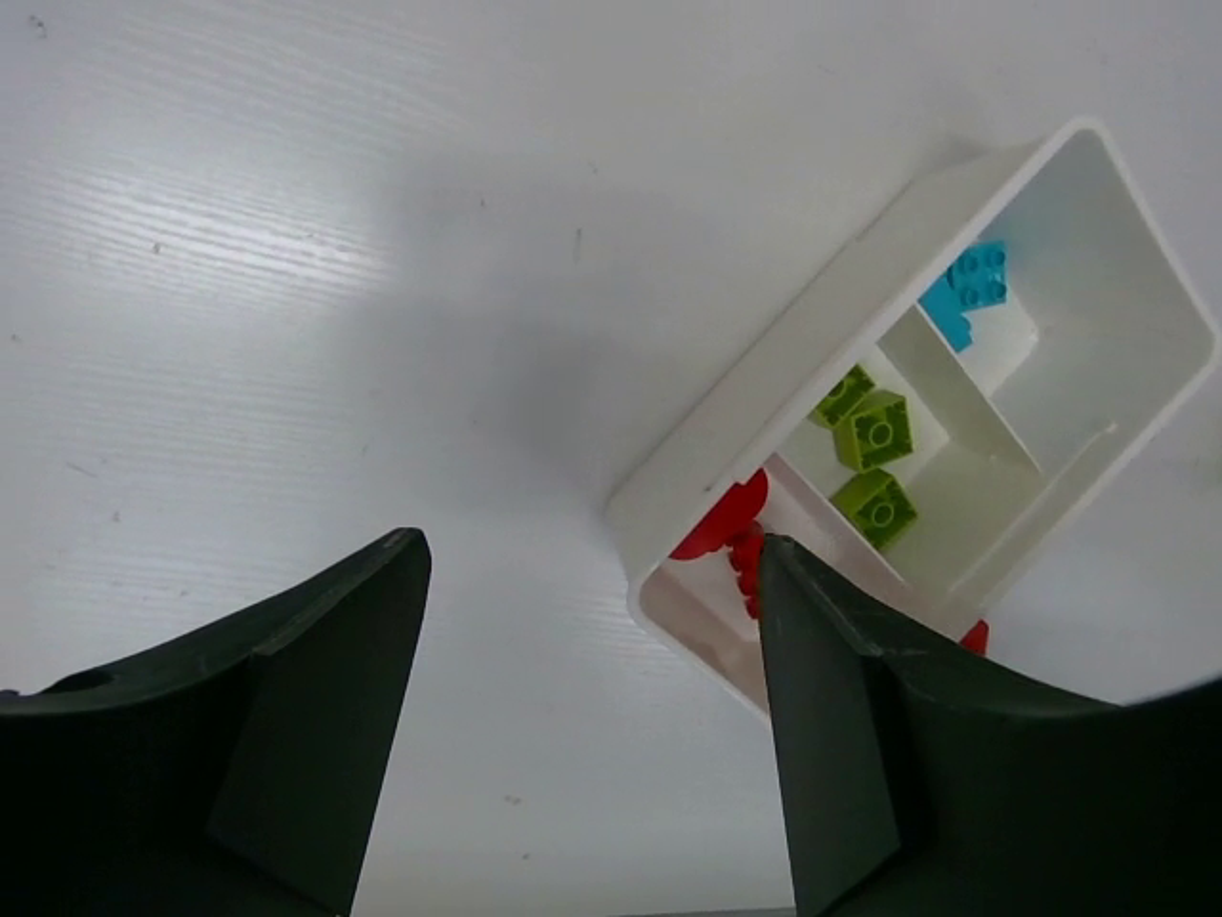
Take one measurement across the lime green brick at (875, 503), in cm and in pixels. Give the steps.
True span ≈ 3.9 cm
Edge pixels: (854, 480), (901, 532)
Span in pixels = √((901 - 854)² + (532 - 480)²) = 70 px
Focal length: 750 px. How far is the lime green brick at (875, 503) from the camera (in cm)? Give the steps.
Distance = focal length × true span / span in pixels = 750 × 3.9 / 70 = 41.8 cm
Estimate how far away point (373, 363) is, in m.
0.33
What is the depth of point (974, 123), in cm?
37.4
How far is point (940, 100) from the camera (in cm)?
36.6
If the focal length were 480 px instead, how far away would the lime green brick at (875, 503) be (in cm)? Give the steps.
Distance = focal length × true span / span in pixels = 480 × 3.9 / 70 = 26.7 cm
